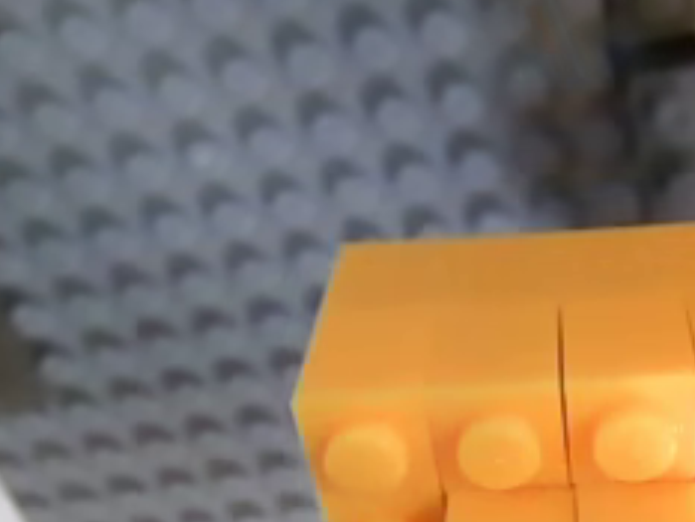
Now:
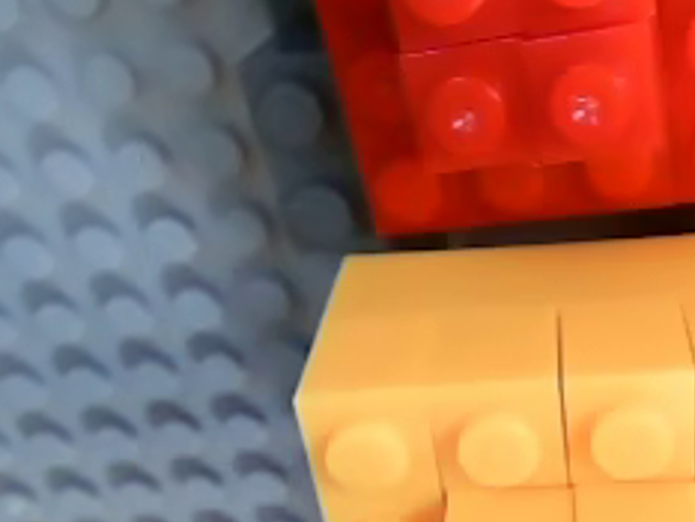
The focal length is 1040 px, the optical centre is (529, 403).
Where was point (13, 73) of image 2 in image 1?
out of view
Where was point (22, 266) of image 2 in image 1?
out of view
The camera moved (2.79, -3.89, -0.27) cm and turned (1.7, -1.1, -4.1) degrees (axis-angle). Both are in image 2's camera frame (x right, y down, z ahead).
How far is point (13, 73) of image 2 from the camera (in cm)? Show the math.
Match in image 1: out of view, so can't triangulate
Estimated depth ≈ 9.5 cm
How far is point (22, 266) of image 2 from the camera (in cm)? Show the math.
Match in image 1: out of view, so can't triangulate
Estimated depth ≈ 10.5 cm
